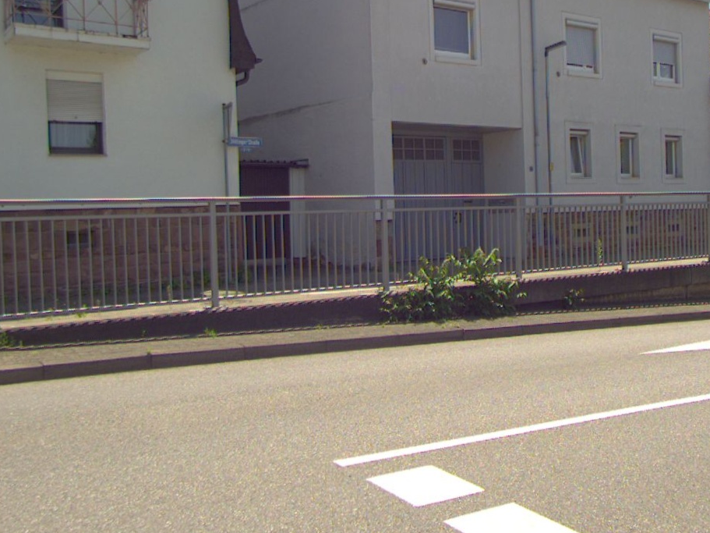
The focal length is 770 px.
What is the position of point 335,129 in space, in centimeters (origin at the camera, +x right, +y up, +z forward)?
(-44, 312, 1801)

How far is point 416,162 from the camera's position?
19924 millimetres

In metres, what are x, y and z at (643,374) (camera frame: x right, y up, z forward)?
(2.81, -1.00, 7.44)

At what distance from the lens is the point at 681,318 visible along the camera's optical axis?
11.9 metres

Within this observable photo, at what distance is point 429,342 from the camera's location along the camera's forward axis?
922 cm

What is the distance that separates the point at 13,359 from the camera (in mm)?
7319

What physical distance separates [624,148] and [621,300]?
11.1 meters

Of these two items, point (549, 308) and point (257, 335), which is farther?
point (549, 308)

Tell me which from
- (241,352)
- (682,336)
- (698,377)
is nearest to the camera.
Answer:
(698,377)

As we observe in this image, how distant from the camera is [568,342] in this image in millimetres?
9460

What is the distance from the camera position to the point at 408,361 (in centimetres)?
809

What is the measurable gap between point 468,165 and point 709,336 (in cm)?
1164

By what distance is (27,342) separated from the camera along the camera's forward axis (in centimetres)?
803

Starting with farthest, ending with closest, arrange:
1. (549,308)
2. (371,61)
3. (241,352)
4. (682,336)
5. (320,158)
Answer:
(320,158) > (371,61) > (549,308) > (682,336) > (241,352)

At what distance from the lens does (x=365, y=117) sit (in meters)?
17.2

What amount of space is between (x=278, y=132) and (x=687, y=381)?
14.4 meters

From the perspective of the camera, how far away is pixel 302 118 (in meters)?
19.1

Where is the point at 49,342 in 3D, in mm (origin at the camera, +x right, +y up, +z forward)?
(-3074, -735, 7875)

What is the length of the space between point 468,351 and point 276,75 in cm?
1285

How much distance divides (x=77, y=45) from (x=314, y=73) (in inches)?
251

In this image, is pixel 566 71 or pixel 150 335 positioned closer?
pixel 150 335

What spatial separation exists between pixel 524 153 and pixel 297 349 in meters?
13.0
